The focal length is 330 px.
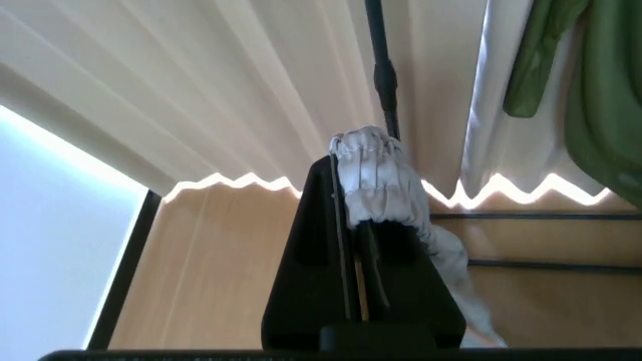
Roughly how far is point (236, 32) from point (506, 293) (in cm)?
111.8

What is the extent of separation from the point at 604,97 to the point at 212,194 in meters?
1.535

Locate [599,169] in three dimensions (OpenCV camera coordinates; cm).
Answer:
(58.9, -2.2, 67.5)

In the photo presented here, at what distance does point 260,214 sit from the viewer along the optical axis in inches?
60.53

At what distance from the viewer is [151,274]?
5.439 feet

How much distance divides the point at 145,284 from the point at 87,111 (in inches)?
36.01

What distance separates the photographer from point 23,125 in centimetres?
118.2

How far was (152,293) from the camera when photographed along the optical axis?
5.312 ft

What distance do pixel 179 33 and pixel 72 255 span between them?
121.9cm

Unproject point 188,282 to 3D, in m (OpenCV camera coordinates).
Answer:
(-0.609, 0.483, 1.561)

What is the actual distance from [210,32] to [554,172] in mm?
1117

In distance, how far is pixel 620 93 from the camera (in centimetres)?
55.0

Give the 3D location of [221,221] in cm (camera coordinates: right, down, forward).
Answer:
(-46.4, 19.7, 160.6)

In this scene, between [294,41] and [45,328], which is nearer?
[294,41]

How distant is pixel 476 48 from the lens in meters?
0.645

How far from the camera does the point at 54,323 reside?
1.388m

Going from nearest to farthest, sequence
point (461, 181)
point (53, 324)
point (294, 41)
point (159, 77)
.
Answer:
point (294, 41)
point (159, 77)
point (461, 181)
point (53, 324)

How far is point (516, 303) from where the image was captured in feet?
3.436

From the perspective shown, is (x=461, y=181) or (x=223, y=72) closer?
(x=223, y=72)

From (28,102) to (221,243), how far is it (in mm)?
886

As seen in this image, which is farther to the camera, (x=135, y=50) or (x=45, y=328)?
(x=45, y=328)

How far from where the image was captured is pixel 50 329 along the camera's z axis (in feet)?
4.503

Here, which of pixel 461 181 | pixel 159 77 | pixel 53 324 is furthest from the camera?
pixel 53 324
